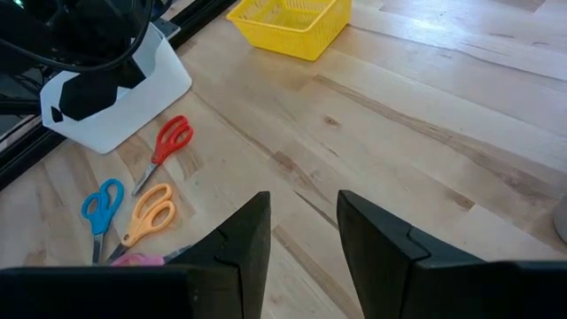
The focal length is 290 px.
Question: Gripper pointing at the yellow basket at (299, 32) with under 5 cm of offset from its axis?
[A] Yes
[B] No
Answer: [B]

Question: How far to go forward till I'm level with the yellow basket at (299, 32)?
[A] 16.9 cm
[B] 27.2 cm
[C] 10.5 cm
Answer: [B]

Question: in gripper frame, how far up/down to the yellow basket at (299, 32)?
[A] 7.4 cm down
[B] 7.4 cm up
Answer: [B]

